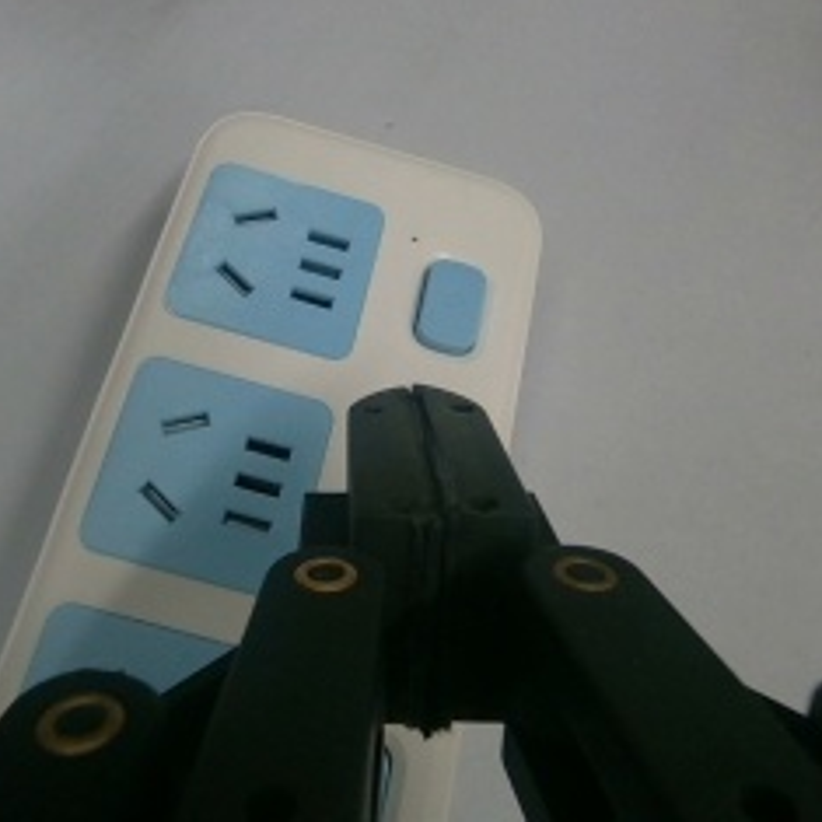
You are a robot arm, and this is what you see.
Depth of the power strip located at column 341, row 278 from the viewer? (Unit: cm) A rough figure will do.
roughly 14 centimetres
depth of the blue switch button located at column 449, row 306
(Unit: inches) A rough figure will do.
roughly 5 inches
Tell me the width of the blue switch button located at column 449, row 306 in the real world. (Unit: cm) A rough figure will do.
roughly 1 centimetre
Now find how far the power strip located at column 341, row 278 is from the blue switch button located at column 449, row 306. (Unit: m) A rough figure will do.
roughly 0.02 metres
